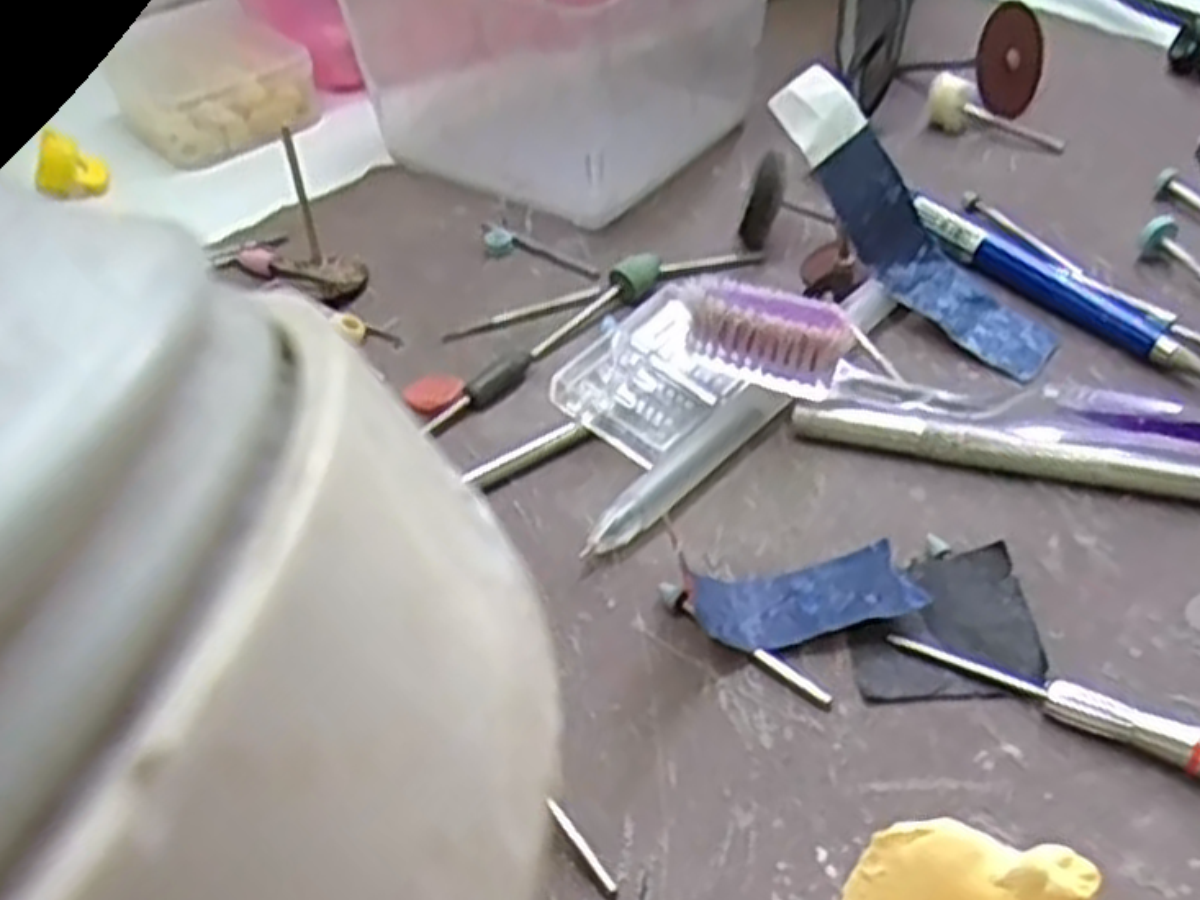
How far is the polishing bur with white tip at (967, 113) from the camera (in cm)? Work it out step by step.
Endpoints: (928, 86), (1062, 153)
Real size ≈ 4.5 cm
Apparent size = √((1062 − 928)² + (153 − 86)²) = 150 px
Focal length ≈ 1190 px
Distance from the camera = focal length × real size / apparent size = 1190 × 4.5 / 150 = 35.7 cm
